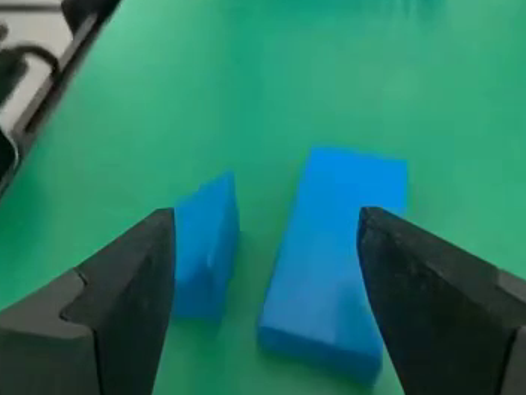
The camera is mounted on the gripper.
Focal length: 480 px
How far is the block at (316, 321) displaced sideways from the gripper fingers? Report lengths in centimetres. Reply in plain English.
Measured sideways from the fingers, the position of the block at (316, 321) is 1.3 cm right.
